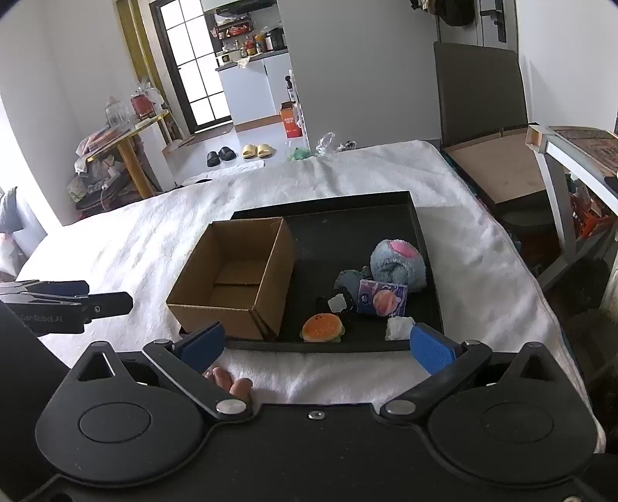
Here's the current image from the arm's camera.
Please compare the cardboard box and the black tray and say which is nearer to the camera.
cardboard box
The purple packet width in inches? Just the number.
3
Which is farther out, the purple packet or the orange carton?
orange carton
